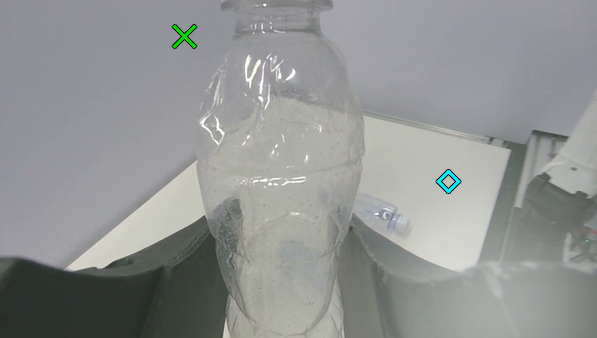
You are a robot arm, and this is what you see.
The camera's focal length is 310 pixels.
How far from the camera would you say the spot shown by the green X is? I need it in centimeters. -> 70.7
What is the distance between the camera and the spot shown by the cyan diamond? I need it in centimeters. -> 66.3
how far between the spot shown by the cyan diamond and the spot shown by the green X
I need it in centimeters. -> 68.3
